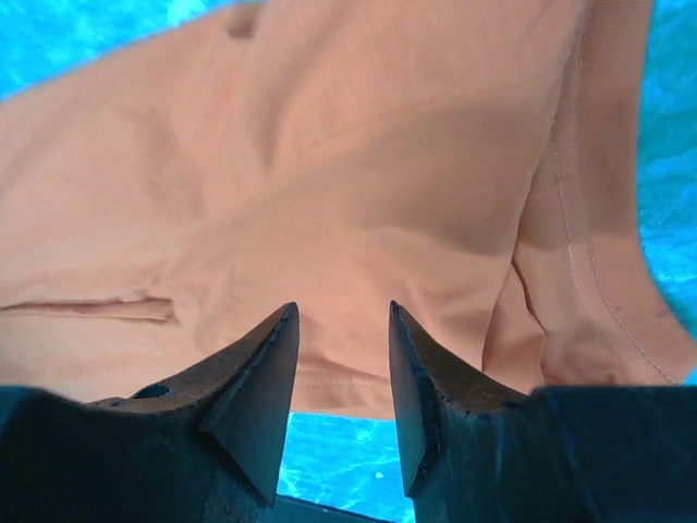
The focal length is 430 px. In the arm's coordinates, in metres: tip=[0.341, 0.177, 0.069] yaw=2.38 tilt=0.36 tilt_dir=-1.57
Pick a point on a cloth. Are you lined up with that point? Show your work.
Cloth: at (340, 158)
Going straight down, the gripper lands at: (372, 243)
Error right in the image ≈ -0.014 m
Error up in the image ≈ 0.038 m
Image right, in the arm's axes = (cos(yaw), sin(yaw)) = (cos(2.38), sin(2.38)) = (-0.724, 0.690)
Image up, in the arm's axes = (-sin(yaw), cos(yaw)) = (-0.690, -0.724)
Move = error right · image right + error up · image up = -0.014 · (-0.724, 0.690) + 0.038 · (-0.690, -0.724) = (-0.016, -0.037) m
New position = tip + move = (0.341, 0.177) + (-0.016, -0.037) = (0.325, 0.140) m
Length of the move = √((-0.016)² + (-0.037)²) = 0.040 m
Lined up (within 0.02 m)? 0.040 ≥ 0.02, so no
